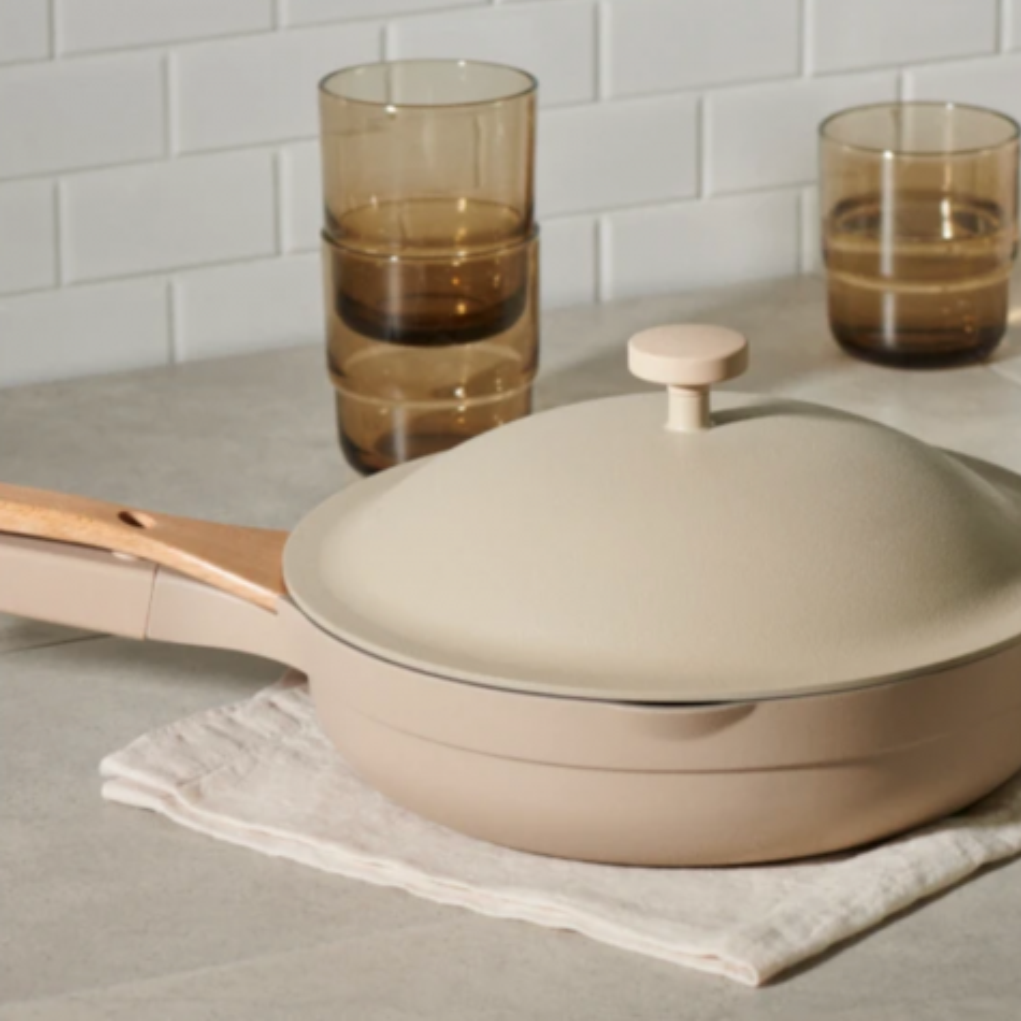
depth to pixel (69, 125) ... 1.6 m
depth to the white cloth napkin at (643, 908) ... 1.2 m
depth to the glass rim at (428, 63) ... 1.5 m
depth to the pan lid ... 1.2 m
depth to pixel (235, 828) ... 1.2 m
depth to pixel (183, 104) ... 1.6 m
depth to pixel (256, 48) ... 1.6 m
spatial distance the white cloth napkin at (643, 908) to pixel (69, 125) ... 0.6 m
